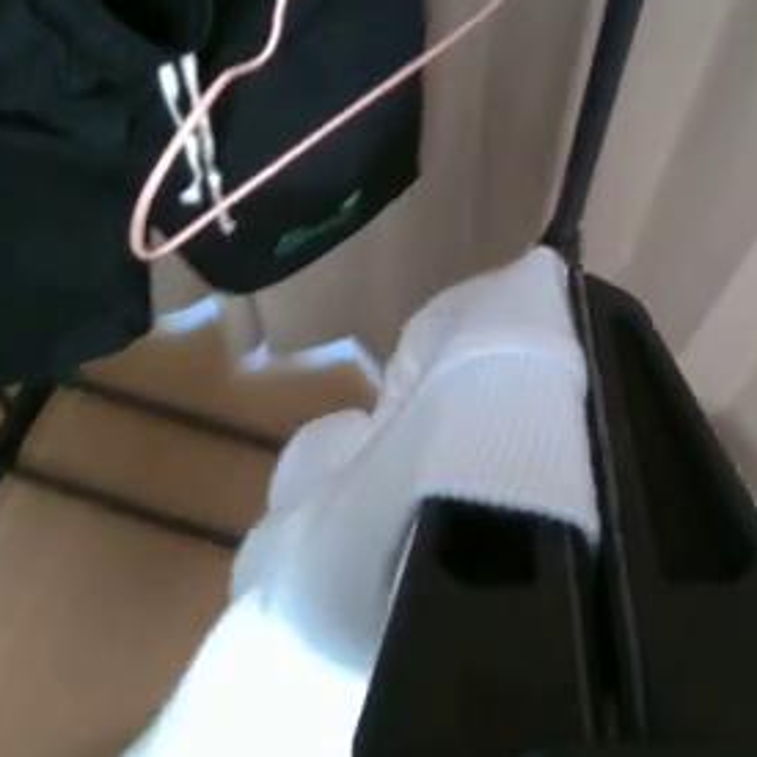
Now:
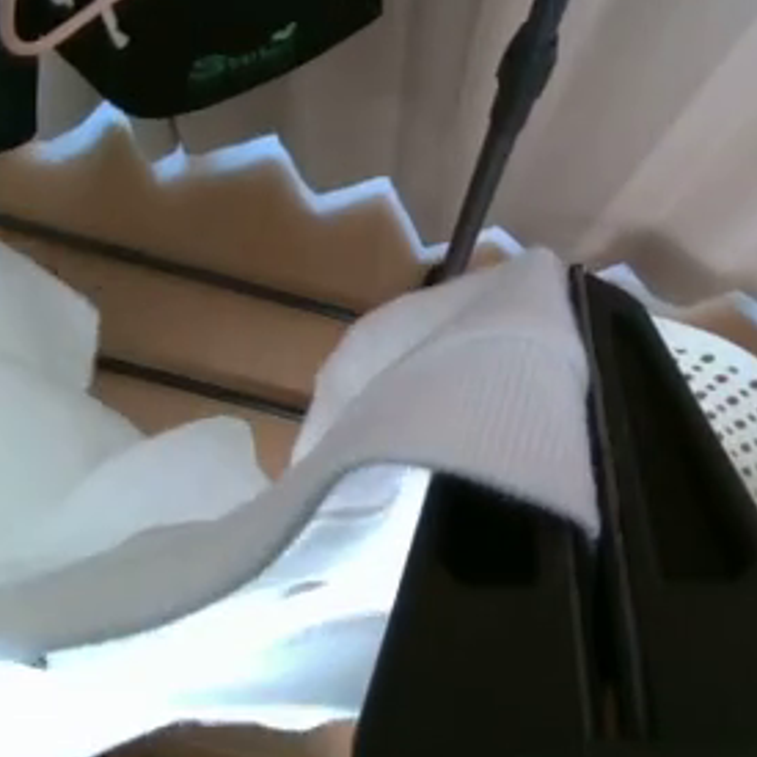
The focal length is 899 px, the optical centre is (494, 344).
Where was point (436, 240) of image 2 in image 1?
hidden
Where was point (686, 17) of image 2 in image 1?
[719, 221]
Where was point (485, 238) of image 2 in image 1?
hidden
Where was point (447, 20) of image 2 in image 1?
[506, 229]
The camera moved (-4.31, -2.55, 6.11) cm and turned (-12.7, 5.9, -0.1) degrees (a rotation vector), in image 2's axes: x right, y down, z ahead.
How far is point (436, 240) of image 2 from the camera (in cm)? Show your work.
In image 1: hidden, so can't triangulate
Depth ≈ 140.5 cm
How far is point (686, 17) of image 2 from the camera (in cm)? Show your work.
In image 1: (719, 221)
Lens distortion: small
Corrected for the turn = (719, 221) rotated by (12.7, -5.9, 0.1) degrees = (633, 13)
Disparity in x = 633 − 686 = -53 px
Pixels from centre = 633 − 494 = 139 px
Depth = (focal length × move right − pixels from centre × move ahead) ÷ disparity = (899 × (-4.31) − 139 × 6.11) ÷ (-53) = (-3874.69 − 849.29) ÷ (-53) = -4723.98 ÷ (-53) = 89.1 cm
